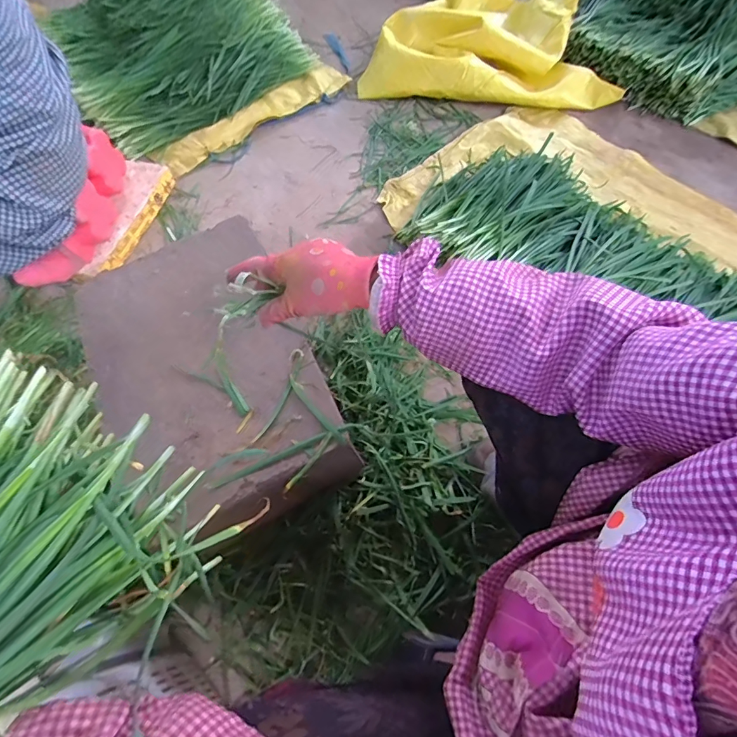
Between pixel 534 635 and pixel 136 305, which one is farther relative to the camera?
pixel 136 305

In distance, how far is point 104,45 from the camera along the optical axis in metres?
1.17

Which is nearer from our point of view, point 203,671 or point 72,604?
point 72,604

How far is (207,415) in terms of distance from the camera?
0.58 m

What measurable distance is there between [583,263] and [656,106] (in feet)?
2.19

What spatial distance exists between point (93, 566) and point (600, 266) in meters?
0.80

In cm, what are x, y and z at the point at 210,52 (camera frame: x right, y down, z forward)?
(-40.0, -80.1, 106.2)

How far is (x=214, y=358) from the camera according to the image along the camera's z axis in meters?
0.60

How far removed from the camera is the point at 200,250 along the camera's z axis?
0.68m

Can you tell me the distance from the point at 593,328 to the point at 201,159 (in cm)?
106.1

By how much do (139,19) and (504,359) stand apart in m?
1.35

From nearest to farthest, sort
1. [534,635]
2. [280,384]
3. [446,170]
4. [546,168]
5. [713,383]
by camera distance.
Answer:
[713,383], [534,635], [280,384], [546,168], [446,170]

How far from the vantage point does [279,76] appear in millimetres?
1148

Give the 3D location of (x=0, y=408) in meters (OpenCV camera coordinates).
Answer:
(-0.230, 0.024, 0.281)

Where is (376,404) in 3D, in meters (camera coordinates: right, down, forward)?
(0.015, 0.060, 0.747)

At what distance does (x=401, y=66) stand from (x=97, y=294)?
0.91 meters

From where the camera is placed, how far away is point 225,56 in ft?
3.52

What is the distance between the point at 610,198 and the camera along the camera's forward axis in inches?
36.93

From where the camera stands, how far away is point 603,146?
1008 mm

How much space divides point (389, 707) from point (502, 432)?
9.95 inches

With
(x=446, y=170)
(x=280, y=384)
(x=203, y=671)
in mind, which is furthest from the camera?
(x=446, y=170)

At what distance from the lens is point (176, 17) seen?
108.4cm
